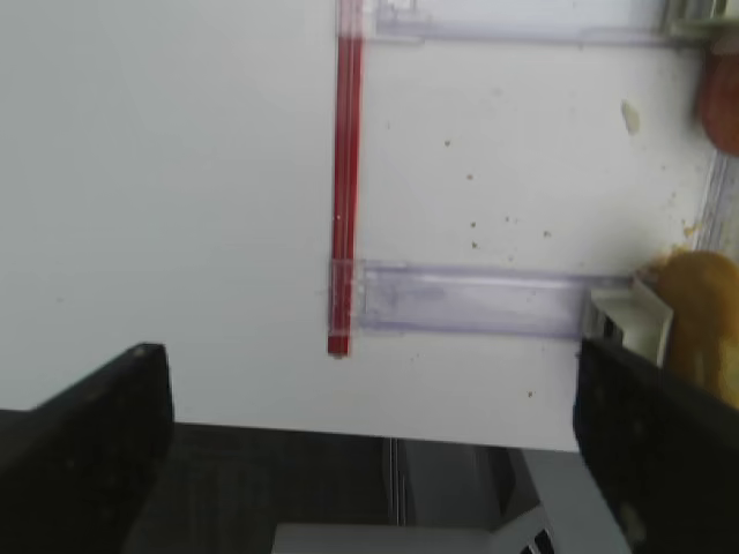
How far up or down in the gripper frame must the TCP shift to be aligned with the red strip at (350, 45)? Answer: 2.5 inches up
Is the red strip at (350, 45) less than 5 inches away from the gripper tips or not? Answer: no
